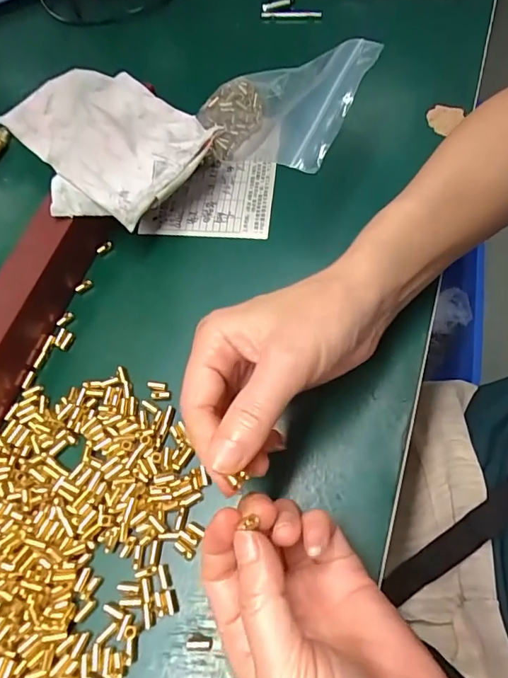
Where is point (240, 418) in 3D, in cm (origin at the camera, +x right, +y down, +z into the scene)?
(-0.5, 3.1, 19.7)

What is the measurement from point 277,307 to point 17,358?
0.18 metres

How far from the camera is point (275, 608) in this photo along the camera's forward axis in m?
0.18

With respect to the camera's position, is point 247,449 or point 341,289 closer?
point 247,449

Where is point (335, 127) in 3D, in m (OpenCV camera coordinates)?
(0.046, -0.121, 0.268)

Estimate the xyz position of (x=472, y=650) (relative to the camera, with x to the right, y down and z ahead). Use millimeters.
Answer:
(176, 248, 401)

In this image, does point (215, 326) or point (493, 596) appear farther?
point (493, 596)

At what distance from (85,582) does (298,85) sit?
1.053ft

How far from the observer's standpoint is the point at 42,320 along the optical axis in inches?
12.26

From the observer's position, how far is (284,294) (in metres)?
0.22

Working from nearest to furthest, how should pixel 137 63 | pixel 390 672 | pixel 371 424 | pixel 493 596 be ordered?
pixel 390 672, pixel 371 424, pixel 493 596, pixel 137 63

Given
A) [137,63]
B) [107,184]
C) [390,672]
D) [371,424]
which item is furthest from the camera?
[137,63]

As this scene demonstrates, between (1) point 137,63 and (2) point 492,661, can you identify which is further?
(1) point 137,63

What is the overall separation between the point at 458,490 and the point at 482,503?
2.5cm

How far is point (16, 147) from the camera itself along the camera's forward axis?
378mm

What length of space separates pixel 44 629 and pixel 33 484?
0.219 ft

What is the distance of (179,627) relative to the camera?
0.24m

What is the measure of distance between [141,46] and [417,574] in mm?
545

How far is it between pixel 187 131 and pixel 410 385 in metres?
0.21

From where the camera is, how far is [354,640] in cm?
20.0

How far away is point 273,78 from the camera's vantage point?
1.082ft

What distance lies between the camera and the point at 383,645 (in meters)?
0.19

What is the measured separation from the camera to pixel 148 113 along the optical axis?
0.32 metres
